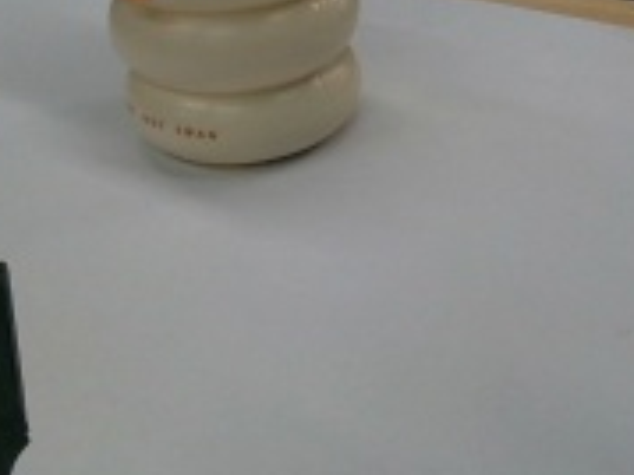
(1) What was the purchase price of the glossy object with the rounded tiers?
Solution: The photo cannot show its price.
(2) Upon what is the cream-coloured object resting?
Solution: On a pale, flat surface.
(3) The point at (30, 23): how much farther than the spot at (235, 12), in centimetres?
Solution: 18.8 cm
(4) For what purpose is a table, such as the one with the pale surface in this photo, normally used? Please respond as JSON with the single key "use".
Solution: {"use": "supporting objects at a convenient height for work, dining or display"}
